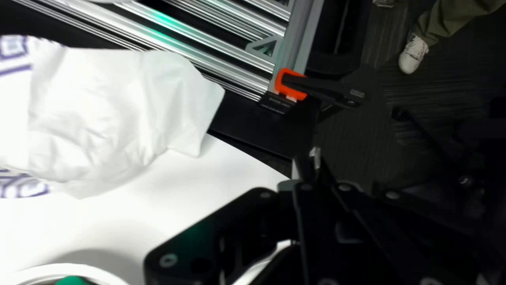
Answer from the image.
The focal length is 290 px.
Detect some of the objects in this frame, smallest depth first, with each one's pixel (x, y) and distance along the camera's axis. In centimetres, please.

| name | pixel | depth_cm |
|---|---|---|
| white plastic bag | [70, 118] | 26.0 |
| orange black clamp | [351, 91] | 31.7 |
| white sneaker | [410, 59] | 132.1 |

